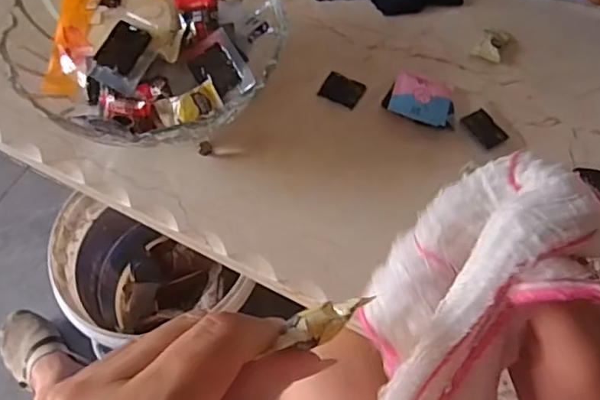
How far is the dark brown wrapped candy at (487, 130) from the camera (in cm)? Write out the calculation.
Endpoints: (469, 113), (499, 147)
Real span ≈ 4.5 cm
Span in pixels = √((499 - 469)² + (147 - 113)²) = 45 px
Focal length ≈ 550 px
Depth = focal length × real span / span in pixels = 550 × 4.5 / 45 = 55.0 cm
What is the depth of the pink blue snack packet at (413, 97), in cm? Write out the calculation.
Endpoints: (388, 91), (454, 118)
Real span ≈ 7.1 cm
Span in pixels = √((454 - 388)² + (118 - 91)²) = 71 px
Depth = focal length × real span / span in pixels = 550 × 7.1 / 71 = 55.0 cm
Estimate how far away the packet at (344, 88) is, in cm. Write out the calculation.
Endpoints: (323, 82), (361, 99)
Real span ≈ 4.3 cm
Span in pixels = √((361 - 323)² + (99 - 82)²) = 42 px
Depth = focal length × real span / span in pixels = 550 × 4.3 / 42 = 56.3 cm
